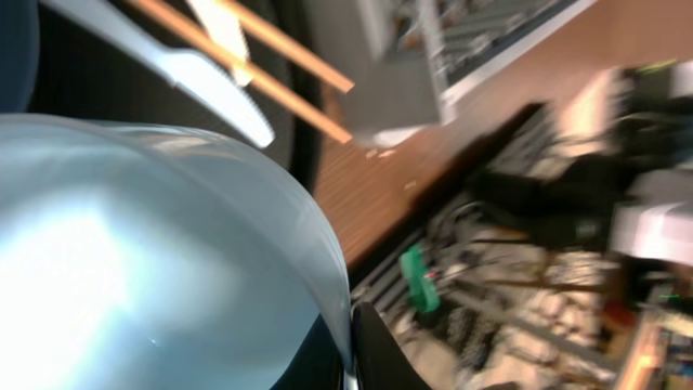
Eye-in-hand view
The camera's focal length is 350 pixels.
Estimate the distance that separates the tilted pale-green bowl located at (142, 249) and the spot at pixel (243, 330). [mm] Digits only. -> 46
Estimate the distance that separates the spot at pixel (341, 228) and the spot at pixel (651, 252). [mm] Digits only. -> 255
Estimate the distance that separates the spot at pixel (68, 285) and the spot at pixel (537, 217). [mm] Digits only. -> 357
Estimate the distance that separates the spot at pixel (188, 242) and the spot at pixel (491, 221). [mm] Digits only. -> 369
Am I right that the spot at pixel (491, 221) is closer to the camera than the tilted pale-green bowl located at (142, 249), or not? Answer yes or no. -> no
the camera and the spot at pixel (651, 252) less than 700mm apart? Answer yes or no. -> yes
